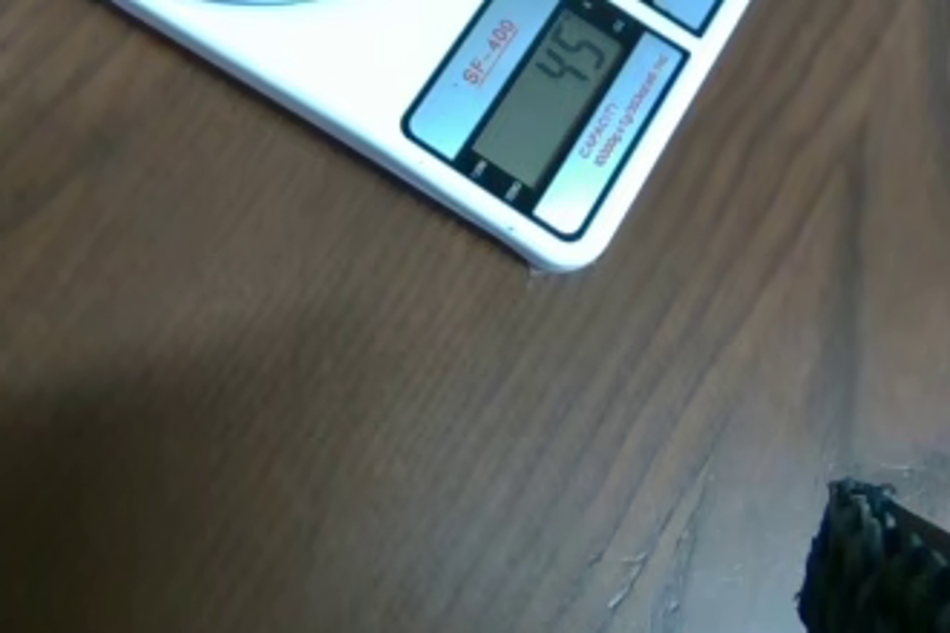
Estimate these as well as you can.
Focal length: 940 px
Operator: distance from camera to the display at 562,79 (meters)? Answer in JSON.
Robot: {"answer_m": 0.251}
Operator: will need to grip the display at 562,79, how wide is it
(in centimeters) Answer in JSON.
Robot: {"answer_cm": 2.0}
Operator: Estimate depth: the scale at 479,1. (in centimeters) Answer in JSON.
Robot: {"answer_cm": 25.4}
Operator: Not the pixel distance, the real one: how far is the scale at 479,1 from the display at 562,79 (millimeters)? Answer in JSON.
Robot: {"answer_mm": 31}
